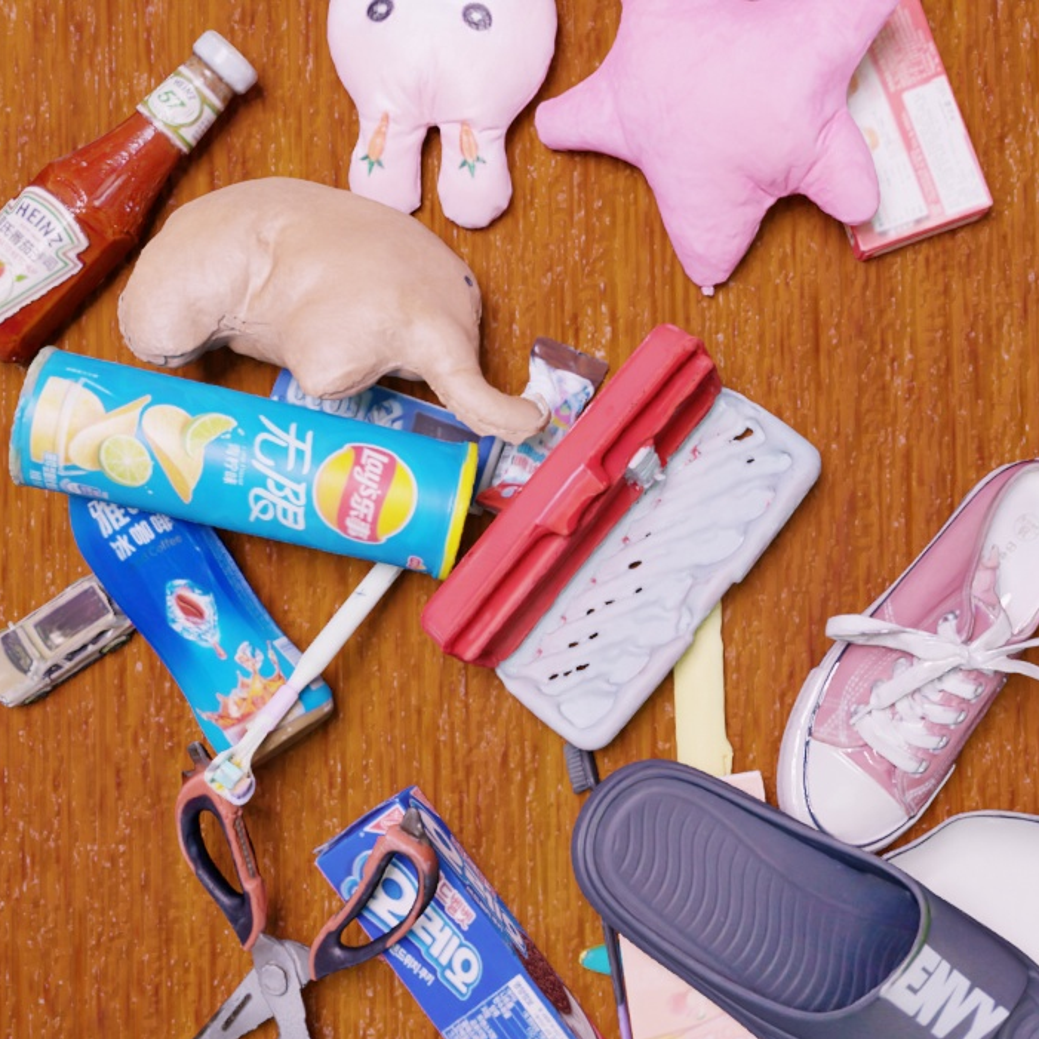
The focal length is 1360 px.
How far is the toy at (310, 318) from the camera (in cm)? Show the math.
Edges: (119, 326), (548, 419)
Real span across the line of sight: about 22.2 cm
Apparent span = sqrt((548 - 119)^2 + (419 - 326)^2) = 439 px
Depth = focal length * real span / apparent span = 1360 * 22.2 / 439 = 68.8 cm
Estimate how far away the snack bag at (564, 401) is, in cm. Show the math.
Edges: (563, 343), (496, 511)
Real span across the line of sight: about 9.7 cm
Apparent span = sqrt((563 - 496)^2 + (511 - 343)^2) = 181 px
Depth = focal length * real span / apparent span = 1360 * 9.7 / 181 = 72.9 cm
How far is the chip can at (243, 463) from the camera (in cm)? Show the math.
Edges: (14, 413), (464, 519)
Real span across the line of sight: about 22.7 cm
Apparent span = sqrt((464 - 14)^2 + (519 - 413)^2) = 462 px
Depth = focal length * real span / apparent span = 1360 * 22.7 / 462 = 66.8 cm
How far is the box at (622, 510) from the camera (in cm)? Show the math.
Edges: (746, 397), (507, 690)
Real span across the line of sight: about 19.0 cm
Apparent span = sqrt((746 - 507)^2 + (690 - 397)^2) = 378 px
Depth = focal length * real span / apparent span = 1360 * 19.0 / 378 = 68.4 cm
